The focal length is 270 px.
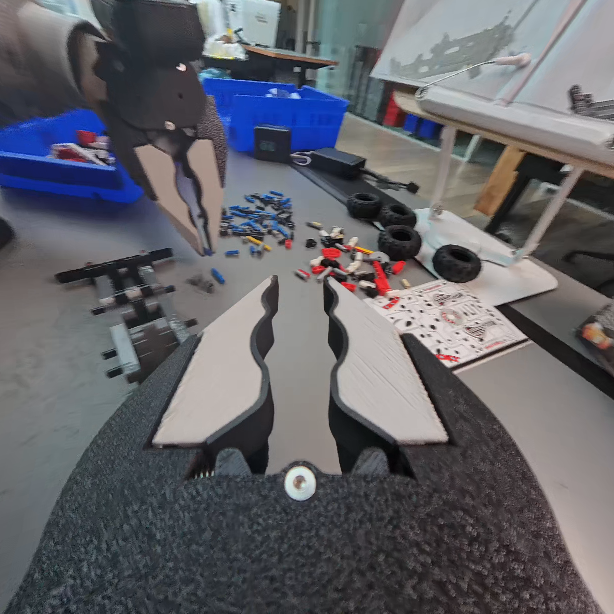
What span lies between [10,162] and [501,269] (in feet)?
2.10

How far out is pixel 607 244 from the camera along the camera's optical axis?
2.19 m

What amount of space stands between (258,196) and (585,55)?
0.37 metres

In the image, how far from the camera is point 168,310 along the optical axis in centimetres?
18.8

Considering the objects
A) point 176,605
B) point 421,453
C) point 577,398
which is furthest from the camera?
point 577,398

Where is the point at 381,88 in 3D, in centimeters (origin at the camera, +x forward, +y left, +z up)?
(442.3, -118.1, 351.6)

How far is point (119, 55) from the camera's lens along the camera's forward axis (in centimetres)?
19.2

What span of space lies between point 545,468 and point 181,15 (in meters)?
0.35

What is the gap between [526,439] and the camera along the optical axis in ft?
0.67

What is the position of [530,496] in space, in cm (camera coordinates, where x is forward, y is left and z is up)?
(5.5, -4.3, -3.7)

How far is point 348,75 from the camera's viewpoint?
15.633 ft

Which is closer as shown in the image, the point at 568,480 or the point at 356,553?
the point at 356,553

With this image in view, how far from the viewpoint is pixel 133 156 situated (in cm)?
22.1

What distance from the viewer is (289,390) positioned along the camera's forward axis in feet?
0.69

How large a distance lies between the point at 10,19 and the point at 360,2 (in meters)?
5.95

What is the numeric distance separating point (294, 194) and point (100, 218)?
0.28m

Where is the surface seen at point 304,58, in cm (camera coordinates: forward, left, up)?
(271.0, 2.9, 246.6)

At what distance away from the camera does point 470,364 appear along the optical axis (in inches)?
9.85

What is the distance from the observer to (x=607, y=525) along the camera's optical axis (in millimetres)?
171

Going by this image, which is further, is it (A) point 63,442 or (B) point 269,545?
(A) point 63,442

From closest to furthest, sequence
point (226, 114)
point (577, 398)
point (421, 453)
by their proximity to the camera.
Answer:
point (421, 453) < point (577, 398) < point (226, 114)

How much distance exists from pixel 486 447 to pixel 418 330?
0.22 m
